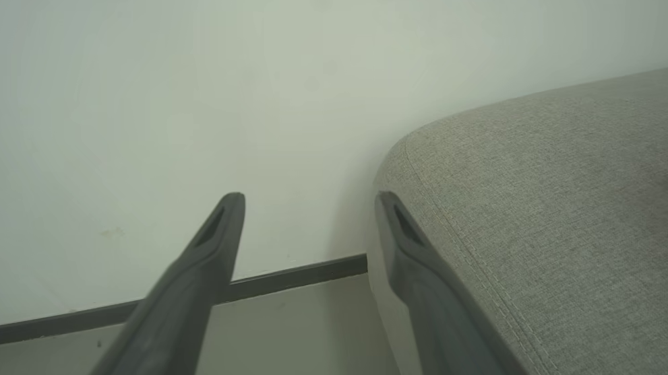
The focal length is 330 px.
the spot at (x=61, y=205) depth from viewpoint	42.4 cm.
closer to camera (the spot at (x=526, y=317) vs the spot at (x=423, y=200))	The spot at (x=526, y=317).
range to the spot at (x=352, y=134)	43.0 cm.
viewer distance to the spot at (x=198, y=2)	31.6 cm.
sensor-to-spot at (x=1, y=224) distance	42.6 cm.
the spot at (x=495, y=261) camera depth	20.9 cm.
